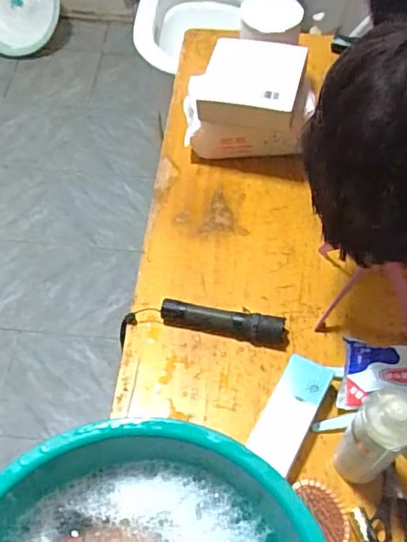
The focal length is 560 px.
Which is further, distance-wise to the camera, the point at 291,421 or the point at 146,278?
the point at 146,278

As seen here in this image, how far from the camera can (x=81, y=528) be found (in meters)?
0.513

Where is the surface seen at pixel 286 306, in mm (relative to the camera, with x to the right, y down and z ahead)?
(109, 47, 721)

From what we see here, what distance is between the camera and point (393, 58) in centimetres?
44.3

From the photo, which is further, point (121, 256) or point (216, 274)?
point (121, 256)

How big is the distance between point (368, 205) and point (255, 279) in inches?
11.46

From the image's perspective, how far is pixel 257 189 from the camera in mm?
846

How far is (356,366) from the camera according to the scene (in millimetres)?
649

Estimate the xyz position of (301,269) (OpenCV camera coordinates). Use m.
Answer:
(0.133, -0.001, 0.755)

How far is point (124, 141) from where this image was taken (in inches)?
84.20

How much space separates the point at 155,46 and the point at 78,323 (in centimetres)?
90.1

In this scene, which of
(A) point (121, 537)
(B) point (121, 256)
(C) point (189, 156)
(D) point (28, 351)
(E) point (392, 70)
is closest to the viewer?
(E) point (392, 70)

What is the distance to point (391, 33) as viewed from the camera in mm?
458

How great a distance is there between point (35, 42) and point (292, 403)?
226.9 cm

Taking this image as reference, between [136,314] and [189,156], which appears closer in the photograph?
[136,314]

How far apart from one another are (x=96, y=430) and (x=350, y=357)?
0.318 meters

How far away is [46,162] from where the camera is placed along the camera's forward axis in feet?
6.894

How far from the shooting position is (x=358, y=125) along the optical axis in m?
0.456

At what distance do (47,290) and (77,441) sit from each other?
4.302 feet

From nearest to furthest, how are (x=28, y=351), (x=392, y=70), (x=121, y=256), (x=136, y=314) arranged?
1. (x=392, y=70)
2. (x=136, y=314)
3. (x=28, y=351)
4. (x=121, y=256)

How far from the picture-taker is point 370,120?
0.449m

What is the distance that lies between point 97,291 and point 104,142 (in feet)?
2.245

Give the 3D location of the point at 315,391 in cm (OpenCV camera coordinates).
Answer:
(12.6, 13.6, 61.5)
